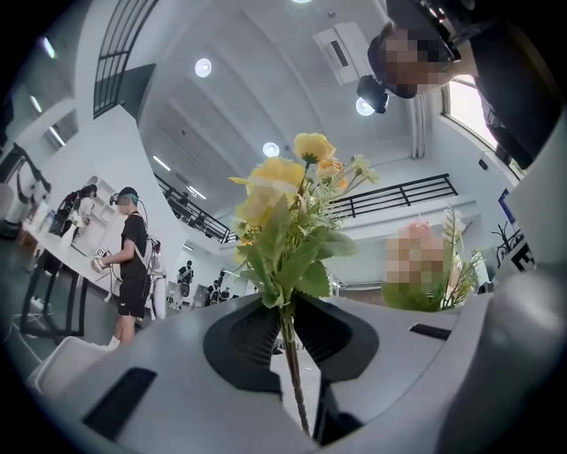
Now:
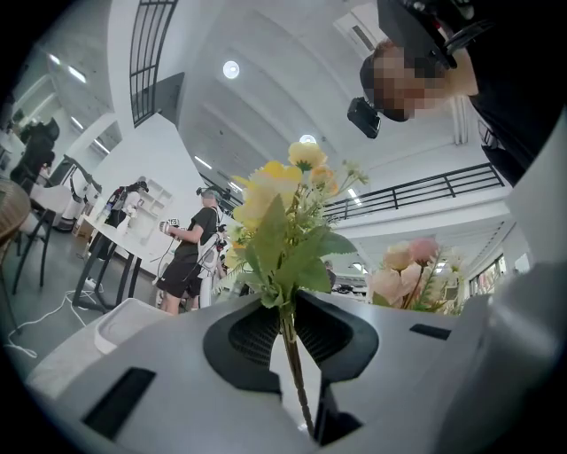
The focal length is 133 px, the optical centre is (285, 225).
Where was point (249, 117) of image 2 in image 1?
[214, 119]
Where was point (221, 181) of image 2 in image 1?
[179, 184]
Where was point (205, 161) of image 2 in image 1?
[164, 162]
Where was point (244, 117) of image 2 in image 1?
[208, 118]
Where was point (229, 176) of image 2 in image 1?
[187, 179]
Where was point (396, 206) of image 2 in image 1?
[353, 214]
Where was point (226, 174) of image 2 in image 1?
[184, 176]
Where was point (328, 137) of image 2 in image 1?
[291, 146]
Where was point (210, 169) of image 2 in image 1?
[168, 171]
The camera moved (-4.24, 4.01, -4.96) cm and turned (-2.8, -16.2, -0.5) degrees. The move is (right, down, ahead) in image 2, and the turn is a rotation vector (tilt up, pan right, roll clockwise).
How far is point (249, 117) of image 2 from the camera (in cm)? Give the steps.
Match in image 1: (214, 119)
Lens distortion: too large to triangulate
Depth ≈ 415.8 cm
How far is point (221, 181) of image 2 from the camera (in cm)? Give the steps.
Match in image 1: (179, 184)
Lens distortion: too large to triangulate
Depth ≈ 738.7 cm
